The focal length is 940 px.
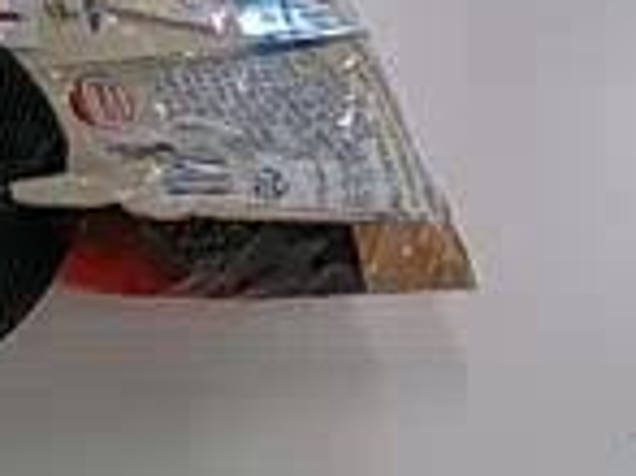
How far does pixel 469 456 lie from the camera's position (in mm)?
298

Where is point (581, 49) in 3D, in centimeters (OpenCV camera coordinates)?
(13.1, -9.3, 45.5)

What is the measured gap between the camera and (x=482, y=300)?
13.12 inches

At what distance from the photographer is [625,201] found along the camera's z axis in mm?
417

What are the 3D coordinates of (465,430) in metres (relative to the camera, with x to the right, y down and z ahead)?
(0.047, 0.061, 0.302)

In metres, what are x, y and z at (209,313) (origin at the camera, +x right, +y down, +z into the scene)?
(-0.030, 0.021, 0.264)

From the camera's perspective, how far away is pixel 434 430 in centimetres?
29.4

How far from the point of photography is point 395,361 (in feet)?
0.976

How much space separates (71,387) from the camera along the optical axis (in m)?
0.233

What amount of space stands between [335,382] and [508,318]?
0.086 metres

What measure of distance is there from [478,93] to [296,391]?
0.566 ft

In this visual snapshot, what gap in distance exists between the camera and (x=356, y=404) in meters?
0.281

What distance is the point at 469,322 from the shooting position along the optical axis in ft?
1.065

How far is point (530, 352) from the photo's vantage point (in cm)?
33.6
